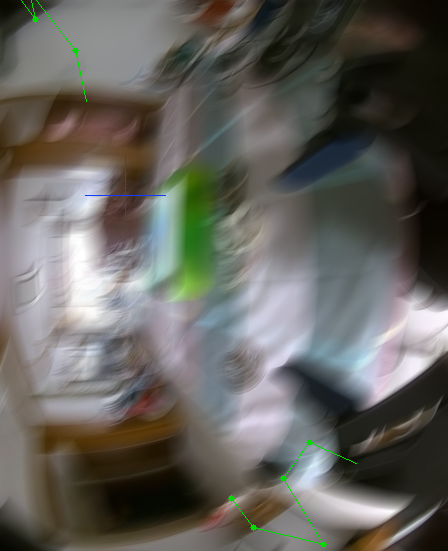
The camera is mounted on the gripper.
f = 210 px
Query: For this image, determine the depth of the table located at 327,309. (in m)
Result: 0.2 metres
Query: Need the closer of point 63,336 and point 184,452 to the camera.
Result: Point 184,452
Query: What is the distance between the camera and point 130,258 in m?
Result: 1.2 metres
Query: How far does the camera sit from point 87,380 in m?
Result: 3.2 metres
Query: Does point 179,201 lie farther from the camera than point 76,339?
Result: No
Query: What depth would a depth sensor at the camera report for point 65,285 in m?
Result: 4.8 metres
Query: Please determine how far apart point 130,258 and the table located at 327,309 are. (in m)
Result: 1.2 metres
